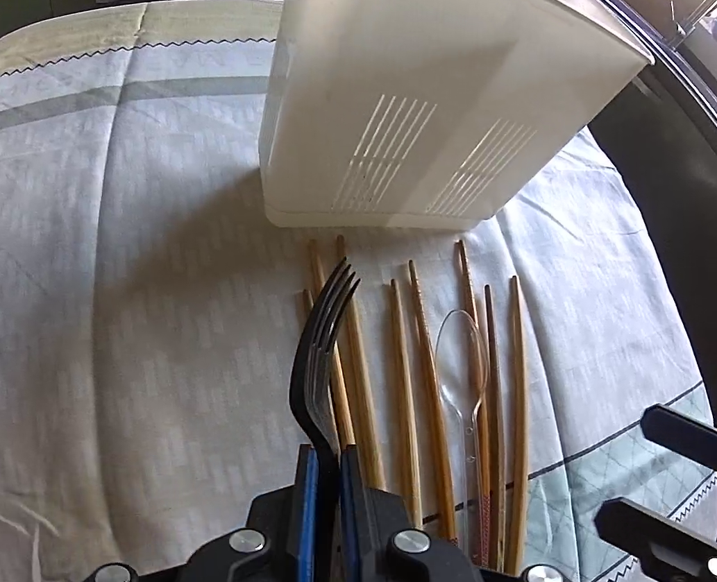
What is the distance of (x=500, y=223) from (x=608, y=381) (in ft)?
0.430

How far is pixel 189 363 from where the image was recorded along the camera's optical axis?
0.175 meters

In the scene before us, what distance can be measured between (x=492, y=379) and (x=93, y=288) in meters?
0.209

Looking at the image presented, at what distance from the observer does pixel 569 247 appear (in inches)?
11.62

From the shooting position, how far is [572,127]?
6.77 inches

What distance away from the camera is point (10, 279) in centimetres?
16.2

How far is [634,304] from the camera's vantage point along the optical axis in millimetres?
301

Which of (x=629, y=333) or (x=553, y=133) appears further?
(x=629, y=333)

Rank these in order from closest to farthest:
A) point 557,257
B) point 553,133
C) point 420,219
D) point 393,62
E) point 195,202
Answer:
point 393,62 → point 553,133 → point 195,202 → point 420,219 → point 557,257

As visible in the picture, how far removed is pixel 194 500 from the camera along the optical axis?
15.0cm

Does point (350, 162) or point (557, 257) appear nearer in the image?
point (350, 162)

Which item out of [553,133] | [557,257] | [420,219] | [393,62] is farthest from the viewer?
[557,257]

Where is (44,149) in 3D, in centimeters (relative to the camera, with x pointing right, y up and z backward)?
(-18.6, 9.5, -19.8)

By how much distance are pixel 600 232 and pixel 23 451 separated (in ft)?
1.372

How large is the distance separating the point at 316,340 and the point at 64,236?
0.151 metres

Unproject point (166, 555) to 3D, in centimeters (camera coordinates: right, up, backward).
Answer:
(-7.7, -10.5, -13.5)

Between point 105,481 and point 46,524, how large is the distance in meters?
0.036

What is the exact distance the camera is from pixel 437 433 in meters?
0.195

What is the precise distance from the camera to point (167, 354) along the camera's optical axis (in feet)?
0.570

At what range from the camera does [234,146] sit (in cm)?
23.7

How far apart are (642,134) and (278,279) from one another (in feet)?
2.792

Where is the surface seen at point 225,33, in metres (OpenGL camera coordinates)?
(-0.101, 0.214, -0.290)

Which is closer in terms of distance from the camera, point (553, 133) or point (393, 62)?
point (393, 62)
